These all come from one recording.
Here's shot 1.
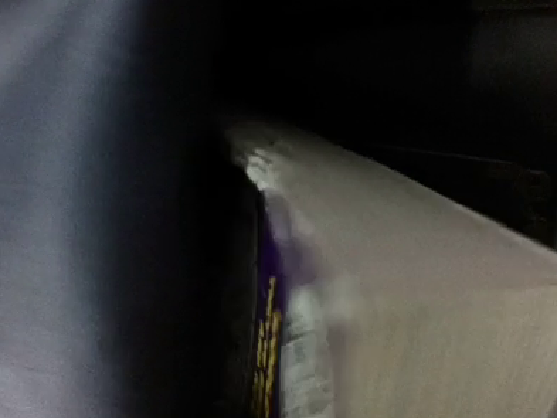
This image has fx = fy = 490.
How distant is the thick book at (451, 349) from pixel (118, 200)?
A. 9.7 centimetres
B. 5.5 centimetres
B
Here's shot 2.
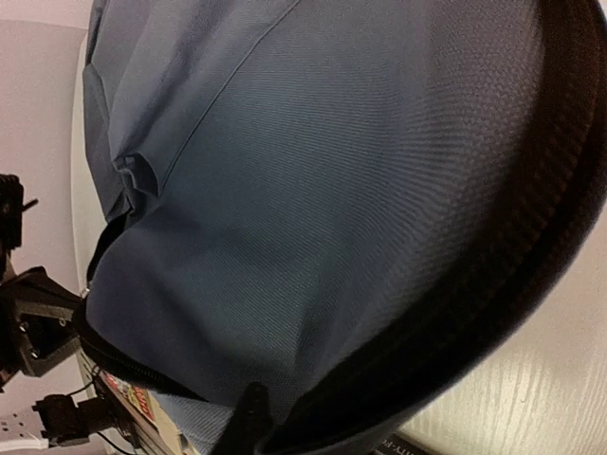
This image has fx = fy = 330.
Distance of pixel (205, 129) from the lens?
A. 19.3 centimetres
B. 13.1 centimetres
A
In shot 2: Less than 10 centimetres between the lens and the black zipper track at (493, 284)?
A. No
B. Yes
B
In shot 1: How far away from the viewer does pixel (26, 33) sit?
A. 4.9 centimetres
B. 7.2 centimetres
B
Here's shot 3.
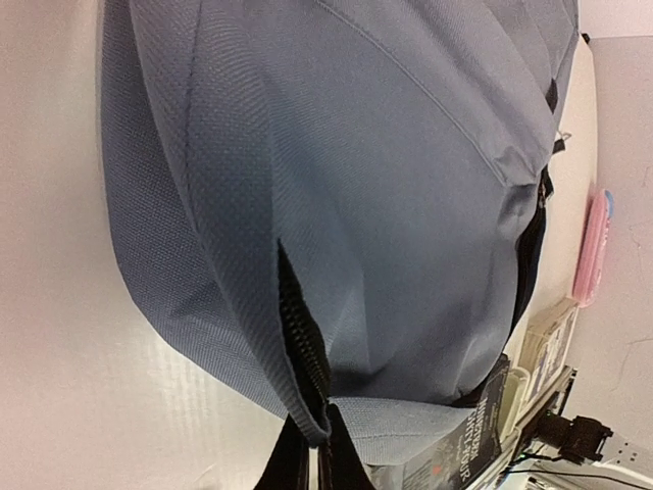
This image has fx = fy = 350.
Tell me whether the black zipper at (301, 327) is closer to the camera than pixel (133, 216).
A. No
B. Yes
B
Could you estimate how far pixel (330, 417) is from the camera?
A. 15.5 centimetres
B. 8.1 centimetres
B
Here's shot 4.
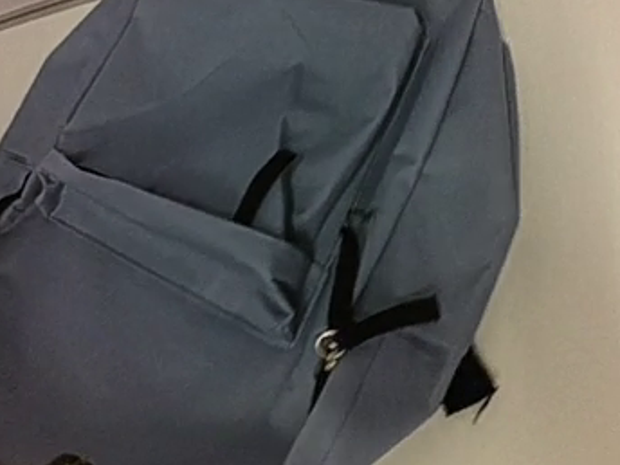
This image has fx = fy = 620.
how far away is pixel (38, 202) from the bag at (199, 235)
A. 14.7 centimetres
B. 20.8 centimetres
A
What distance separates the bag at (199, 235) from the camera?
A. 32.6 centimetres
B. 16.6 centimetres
A
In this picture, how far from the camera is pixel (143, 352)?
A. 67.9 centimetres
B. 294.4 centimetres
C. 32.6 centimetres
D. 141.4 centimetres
C
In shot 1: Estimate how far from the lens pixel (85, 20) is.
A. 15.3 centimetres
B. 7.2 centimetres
B
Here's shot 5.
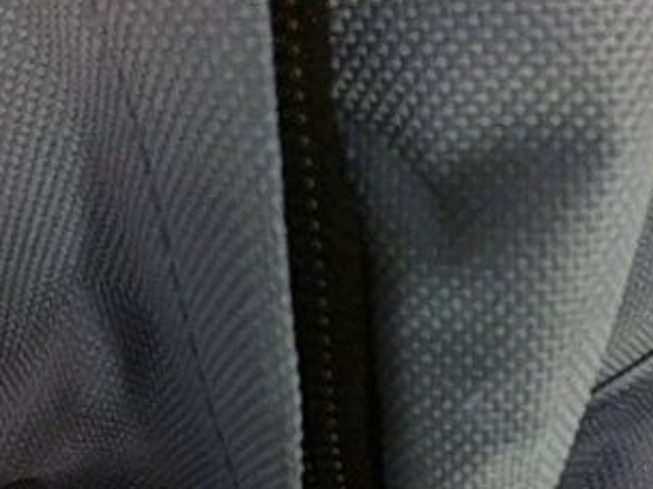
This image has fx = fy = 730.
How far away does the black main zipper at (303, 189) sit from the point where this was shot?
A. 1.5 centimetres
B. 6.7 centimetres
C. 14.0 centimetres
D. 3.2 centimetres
B
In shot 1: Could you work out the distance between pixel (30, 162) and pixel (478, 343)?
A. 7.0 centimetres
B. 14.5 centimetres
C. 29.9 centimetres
A
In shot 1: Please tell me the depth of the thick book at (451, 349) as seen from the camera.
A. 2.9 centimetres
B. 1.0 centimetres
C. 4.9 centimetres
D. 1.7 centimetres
C
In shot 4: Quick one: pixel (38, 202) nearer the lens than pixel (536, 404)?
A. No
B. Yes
A
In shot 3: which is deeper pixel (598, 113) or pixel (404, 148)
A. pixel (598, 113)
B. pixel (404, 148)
A
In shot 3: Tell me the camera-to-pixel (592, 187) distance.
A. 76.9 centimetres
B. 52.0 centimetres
B
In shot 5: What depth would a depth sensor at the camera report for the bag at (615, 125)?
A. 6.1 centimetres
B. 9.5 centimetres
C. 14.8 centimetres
A
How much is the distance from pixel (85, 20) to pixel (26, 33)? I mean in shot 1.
1.1 centimetres
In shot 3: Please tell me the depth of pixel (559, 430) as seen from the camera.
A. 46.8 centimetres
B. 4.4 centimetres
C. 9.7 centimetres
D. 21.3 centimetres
A
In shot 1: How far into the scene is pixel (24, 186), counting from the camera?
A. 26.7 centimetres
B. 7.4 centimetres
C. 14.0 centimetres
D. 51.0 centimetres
B
